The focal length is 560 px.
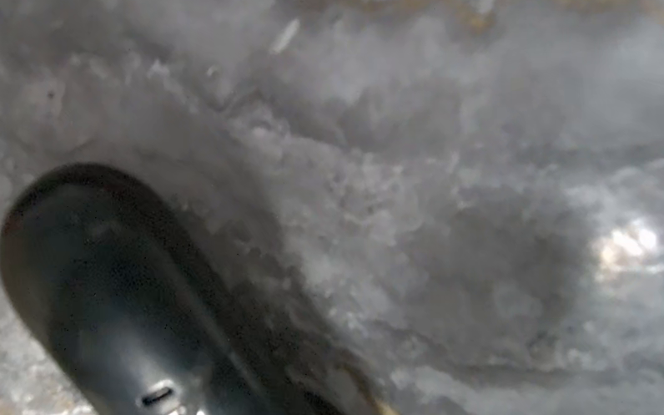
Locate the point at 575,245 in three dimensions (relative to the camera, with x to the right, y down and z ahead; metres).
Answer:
(0.029, 0.005, 0.076)

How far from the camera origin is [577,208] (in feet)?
0.24

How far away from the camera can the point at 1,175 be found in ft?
0.23

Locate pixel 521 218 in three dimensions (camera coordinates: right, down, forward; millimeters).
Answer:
(22, 1, 74)

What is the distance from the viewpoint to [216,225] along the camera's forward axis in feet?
0.24

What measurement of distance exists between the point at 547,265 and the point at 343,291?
0.03m

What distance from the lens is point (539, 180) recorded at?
0.239 ft

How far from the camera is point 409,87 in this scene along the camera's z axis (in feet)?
0.23

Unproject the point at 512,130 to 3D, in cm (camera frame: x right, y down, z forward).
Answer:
(2.0, -0.8, 7.1)

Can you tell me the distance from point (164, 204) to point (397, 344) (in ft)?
0.12

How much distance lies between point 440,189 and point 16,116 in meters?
0.06

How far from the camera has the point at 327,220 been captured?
7.4 cm

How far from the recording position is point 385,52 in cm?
6.8

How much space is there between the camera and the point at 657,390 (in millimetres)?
82

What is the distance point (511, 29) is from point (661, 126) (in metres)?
0.02

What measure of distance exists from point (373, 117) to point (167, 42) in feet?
0.09

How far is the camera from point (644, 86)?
0.229 feet
